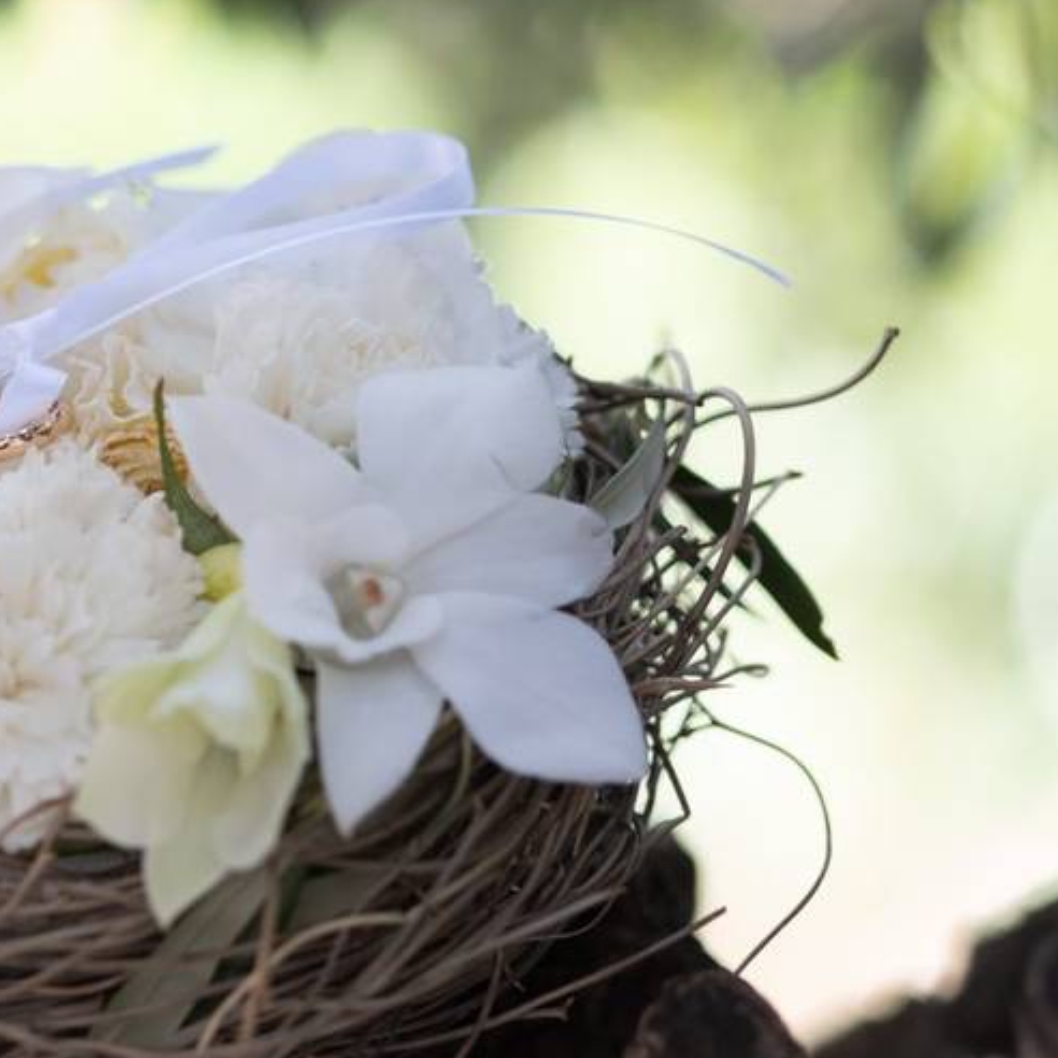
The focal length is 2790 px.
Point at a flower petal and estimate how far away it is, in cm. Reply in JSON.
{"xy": [536, 691], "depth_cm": 36.4}
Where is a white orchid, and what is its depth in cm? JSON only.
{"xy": [426, 577], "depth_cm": 37.7}
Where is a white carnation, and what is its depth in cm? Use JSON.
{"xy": [304, 334], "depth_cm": 40.3}
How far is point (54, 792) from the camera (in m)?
0.36
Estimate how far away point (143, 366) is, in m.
0.42
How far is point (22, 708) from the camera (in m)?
0.36
